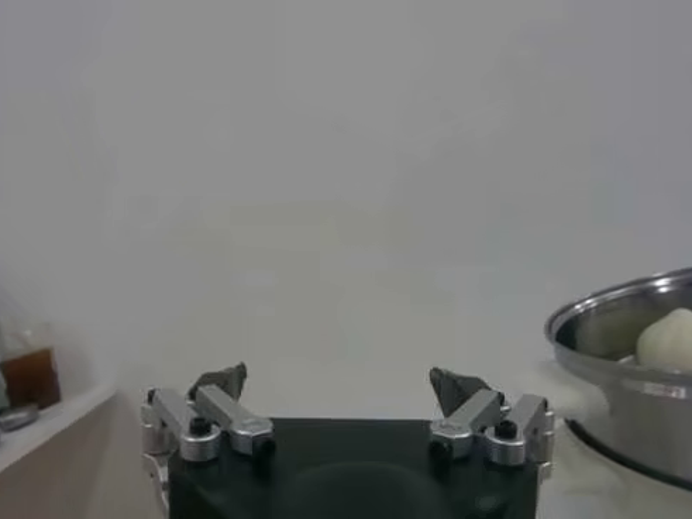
Please compute the straight-line distance between the surface at [213, 298] and the surface at [27, 106].
=> approx. 0.41 m
distance from camera to the surface at [213, 298]?
=> approx. 0.70 m
What's the depth to the surface at [379, 351]?
=> approx. 0.70 m
The surface at [247, 148]: less than 1.6 m from camera? (Y/N)
=> Y
Tell me the distance from the viewpoint to the surface at [603, 100].
=> approx. 0.65 m
Next, the distance between the surface at [379, 351] and the surface at [419, 72].
=> approx. 0.40 m
